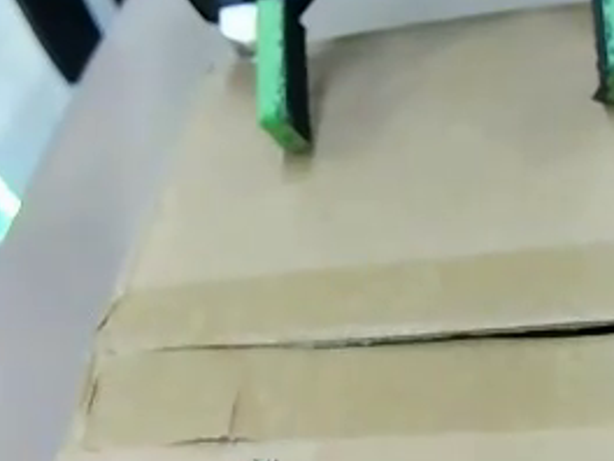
(1) When you look at this photo, can you tell me which of the two, point (431, 84) or point (547, 350), is positioned farther away from the camera that took it? Reply in plain English.
Solution: Between point (431, 84) and point (547, 350), the object deeper in the scene is point (431, 84).
(2) When you look at this photo, can you tell me which of the two, point (238, 89) or point (536, 82), is positioned farther away from the camera that took it? Reply in plain English.
Solution: Between point (238, 89) and point (536, 82), the object deeper in the scene is point (238, 89).
(3) Distance of point (233, 415) from the lens? [inches] Reply in plain English.
Solution: In this image, the depth of point (233, 415) is roughly 6.9 in.
(4) What is the depth value of point (129, 434)? [inches] Reply in plain English.
Solution: By my estimate, point (129, 434) is 7.1 in from the camera.
